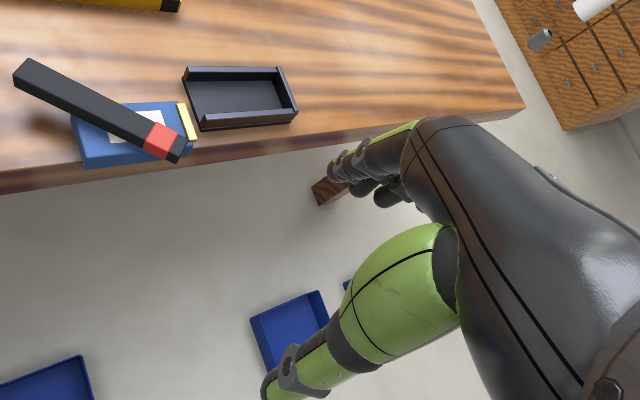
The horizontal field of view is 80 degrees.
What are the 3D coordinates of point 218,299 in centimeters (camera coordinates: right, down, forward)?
(-33.6, 33.0, 127.0)

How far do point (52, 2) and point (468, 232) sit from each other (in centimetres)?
55.0

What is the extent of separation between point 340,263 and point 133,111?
126.9 centimetres

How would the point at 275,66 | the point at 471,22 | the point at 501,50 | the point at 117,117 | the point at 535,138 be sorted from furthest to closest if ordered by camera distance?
the point at 501,50 > the point at 535,138 > the point at 471,22 > the point at 275,66 > the point at 117,117

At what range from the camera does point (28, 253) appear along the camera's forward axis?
41.13 inches

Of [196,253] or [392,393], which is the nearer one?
[196,253]

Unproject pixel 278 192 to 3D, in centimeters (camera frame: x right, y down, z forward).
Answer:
(-16.7, -3.0, 154.4)

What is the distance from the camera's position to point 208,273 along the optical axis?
4.209 feet

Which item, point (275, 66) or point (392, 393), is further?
point (392, 393)

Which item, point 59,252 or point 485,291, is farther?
point 59,252

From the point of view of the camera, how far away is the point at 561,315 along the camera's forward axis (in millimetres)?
66

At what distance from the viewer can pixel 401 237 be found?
0.10 meters

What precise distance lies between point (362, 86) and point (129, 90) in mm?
393

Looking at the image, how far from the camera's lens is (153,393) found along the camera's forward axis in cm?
108.3

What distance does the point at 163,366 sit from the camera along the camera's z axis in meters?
1.12

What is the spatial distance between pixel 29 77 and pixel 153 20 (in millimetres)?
205

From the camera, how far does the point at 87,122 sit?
15.33 inches

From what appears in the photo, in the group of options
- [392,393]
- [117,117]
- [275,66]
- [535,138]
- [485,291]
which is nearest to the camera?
[485,291]

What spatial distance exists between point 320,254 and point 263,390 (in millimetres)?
1396

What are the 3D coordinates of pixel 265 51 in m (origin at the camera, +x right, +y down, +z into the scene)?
(-0.085, -0.232, 0.598)

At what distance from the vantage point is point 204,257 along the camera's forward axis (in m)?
1.29

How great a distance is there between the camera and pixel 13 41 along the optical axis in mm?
408

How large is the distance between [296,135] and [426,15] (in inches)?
22.55
